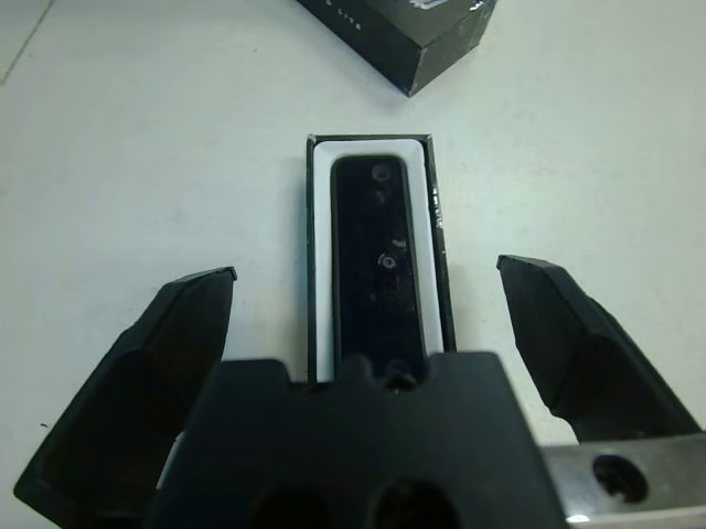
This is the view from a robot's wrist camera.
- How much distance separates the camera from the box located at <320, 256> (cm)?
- 11.4cm, roughly.
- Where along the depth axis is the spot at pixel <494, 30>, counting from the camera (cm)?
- It's roughly 17.2cm from the lens.
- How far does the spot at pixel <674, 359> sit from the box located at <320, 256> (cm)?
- Somewhere around 15.3cm.
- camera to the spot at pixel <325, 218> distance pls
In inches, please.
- The camera is 4.6in from the spot at pixel <325, 218>.
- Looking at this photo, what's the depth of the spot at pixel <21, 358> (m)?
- I'd say 0.119m.
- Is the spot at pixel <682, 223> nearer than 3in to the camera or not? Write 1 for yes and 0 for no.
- 0
